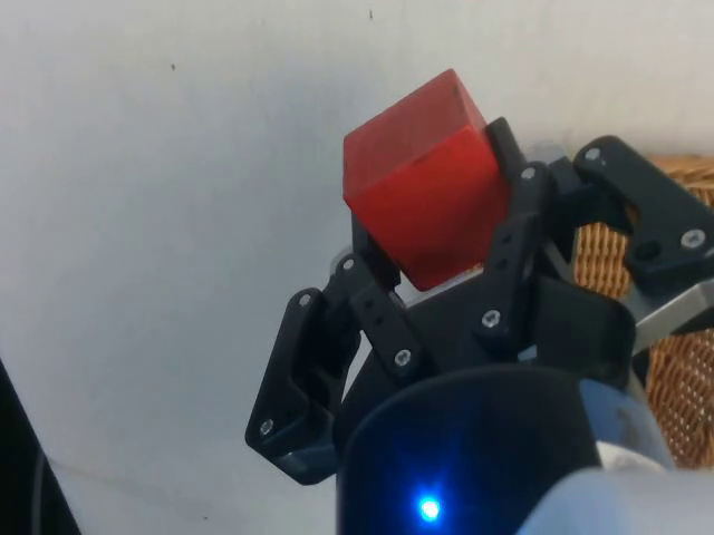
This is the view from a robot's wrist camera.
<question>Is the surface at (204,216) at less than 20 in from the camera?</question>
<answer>Yes.</answer>
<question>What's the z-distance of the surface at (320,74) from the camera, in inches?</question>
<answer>15.0 in or so.</answer>
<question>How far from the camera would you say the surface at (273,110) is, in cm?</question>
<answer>Close to 39.4 cm.</answer>
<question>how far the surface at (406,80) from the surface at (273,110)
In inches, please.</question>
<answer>Estimated: 3.1 in.</answer>
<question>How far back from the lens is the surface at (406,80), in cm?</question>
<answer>It's 38.2 cm away.</answer>
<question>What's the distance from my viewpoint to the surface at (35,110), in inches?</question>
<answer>The camera is 15.7 in from the surface at (35,110).</answer>
